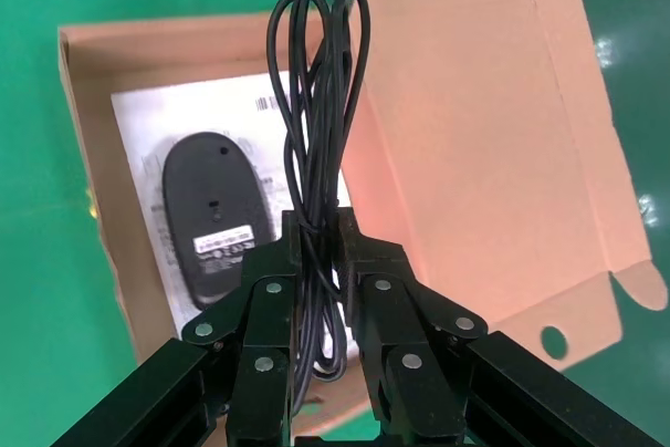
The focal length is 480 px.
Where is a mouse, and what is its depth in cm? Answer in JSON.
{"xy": [213, 218], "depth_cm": 30.2}
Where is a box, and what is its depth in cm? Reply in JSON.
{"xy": [111, 198], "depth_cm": 29.6}
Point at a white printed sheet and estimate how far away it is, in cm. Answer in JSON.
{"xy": [147, 126], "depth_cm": 30.9}
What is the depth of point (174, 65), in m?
0.322
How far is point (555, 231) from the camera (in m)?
0.397
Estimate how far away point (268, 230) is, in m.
0.315
